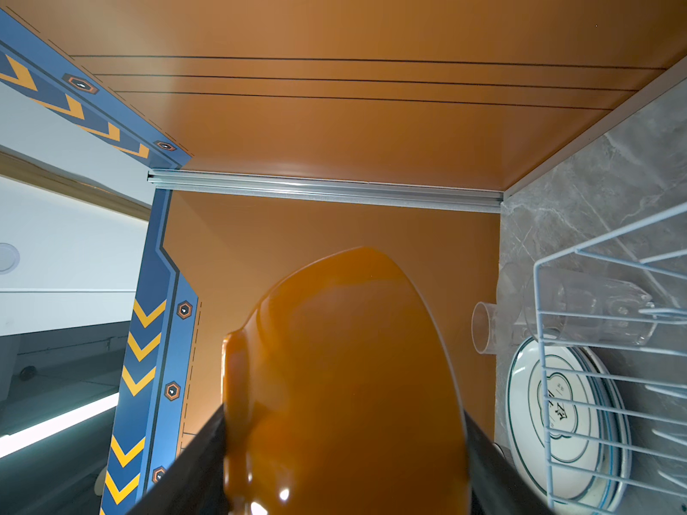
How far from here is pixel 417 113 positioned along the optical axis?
450 mm

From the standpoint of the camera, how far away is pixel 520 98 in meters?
0.393

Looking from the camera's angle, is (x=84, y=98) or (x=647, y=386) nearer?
(x=647, y=386)

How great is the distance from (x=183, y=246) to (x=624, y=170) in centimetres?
91.5

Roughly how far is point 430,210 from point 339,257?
70.9 centimetres

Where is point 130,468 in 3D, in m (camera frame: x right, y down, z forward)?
(-0.558, 0.515, 0.763)

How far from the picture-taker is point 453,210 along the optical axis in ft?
2.464

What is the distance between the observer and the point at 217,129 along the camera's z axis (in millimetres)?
557

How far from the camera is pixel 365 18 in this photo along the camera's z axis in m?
0.301

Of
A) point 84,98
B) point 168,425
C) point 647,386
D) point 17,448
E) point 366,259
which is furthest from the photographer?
point 17,448

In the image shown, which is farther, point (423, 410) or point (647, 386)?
point (647, 386)

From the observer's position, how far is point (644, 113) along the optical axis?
0.322 m

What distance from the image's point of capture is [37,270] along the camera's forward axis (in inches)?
61.87

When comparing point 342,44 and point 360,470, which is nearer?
point 360,470

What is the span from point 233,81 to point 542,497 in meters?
0.667

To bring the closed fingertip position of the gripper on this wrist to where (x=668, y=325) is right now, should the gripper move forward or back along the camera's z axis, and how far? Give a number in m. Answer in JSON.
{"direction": "forward", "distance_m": 0.188}

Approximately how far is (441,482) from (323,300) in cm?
5.1

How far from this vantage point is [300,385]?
7.7cm

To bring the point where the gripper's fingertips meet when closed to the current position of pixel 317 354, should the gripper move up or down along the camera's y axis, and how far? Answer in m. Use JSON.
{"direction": "up", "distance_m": 0.023}

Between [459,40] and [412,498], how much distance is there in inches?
15.34

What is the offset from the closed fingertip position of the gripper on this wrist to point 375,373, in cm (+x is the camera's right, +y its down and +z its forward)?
(1.0, -1.9, -1.8)

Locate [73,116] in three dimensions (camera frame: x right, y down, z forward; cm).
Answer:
(-53.9, -26.5, 56.2)

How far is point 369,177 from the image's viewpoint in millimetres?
716

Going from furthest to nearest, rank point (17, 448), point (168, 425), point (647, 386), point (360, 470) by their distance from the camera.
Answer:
point (17, 448)
point (168, 425)
point (647, 386)
point (360, 470)

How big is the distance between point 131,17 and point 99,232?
2.039 m

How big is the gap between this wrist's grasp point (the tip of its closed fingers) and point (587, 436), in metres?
0.351

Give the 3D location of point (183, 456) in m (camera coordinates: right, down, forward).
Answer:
(-0.039, 0.045, 0.071)
